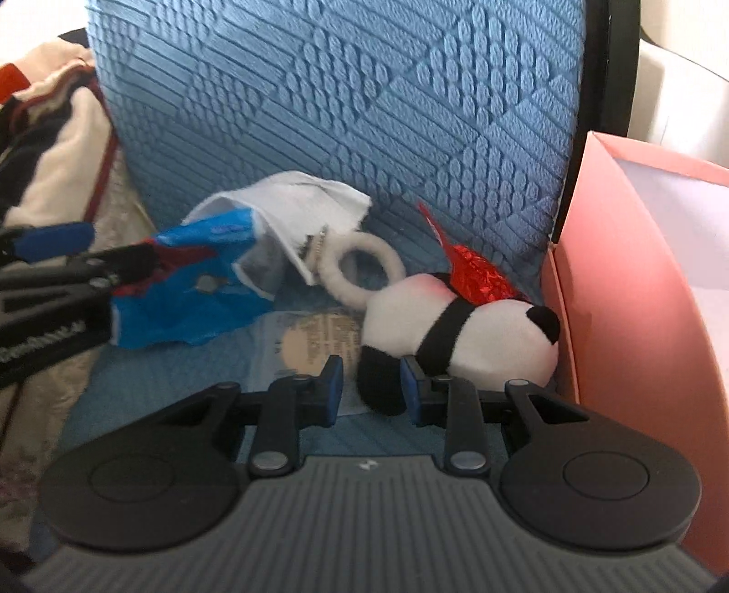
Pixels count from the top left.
Point (305, 415) and point (284, 117): which of them is farther from the lens? Reply in plain English.
=> Comparing point (284, 117) and point (305, 415), the more distant object is point (284, 117).
How far into the scene is point (373, 178), counting from the camera? Use mm. Reply in plain English.
=> The estimated depth of point (373, 178) from the camera is 220 mm.
Give the depth of point (578, 27) relative to the camera. Use mm. Reply in plain English.
=> The picture puts point (578, 27) at a depth of 111 mm.
What's the range from the camera to point (324, 73)? Use mm. Reply in plain English.
=> From the look of it, point (324, 73) is 172 mm from the camera.
how far between point (324, 73) and point (373, 178)
Use mm. Reply in plain English.
=> From point (324, 73) to point (373, 178) it is 78 mm.
Determine whether point (184, 91) is positioned at a distance of less than 110 mm from the camera.
=> No.
What's the distance from my viewpoint to point (143, 91)? Use mm. Reply in plain English.
=> The distance from the camera to point (143, 91) is 185 mm.
Point (305, 415) and point (578, 27): distance? Use mm. Reply in plain English.
=> The direct distance between point (305, 415) and point (578, 27) works out to 208 mm.
